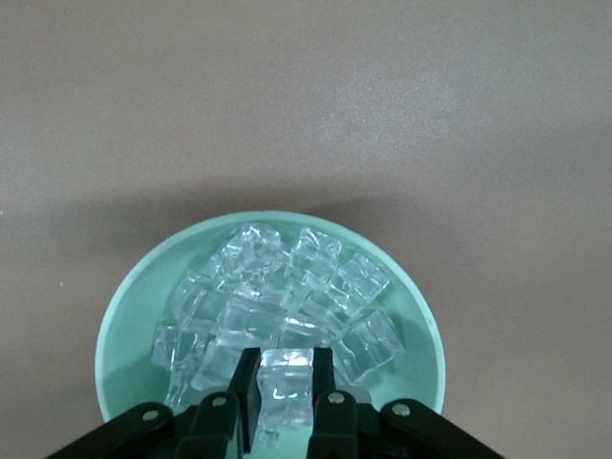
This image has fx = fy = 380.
Which object lies further away from the lens, pixel <118, 174> or pixel <117, 334>? Answer: pixel <118, 174>
Which object lies further away from the lens, pixel <422, 25> or pixel <20, 416>? Answer: pixel <20, 416>
Estimate the camera's range to pixel <517, 266>. (in mm) Leave out the unit. Answer: 191
What depth does the camera see pixel <275, 209> at in mm? Leave out the unit. Answer: 192
I'm wondering how far pixel <118, 174> is from pixel <117, 334>. (in mm) Leave out the unit. Answer: 80
Please tell me the depth of pixel <242, 181> as seen from the camera. (in mm) Leave out the unit. Answer: 189
Checking: how far is pixel <242, 181> from pixel <275, 209> in mm? Leave out the unit. Answer: 21
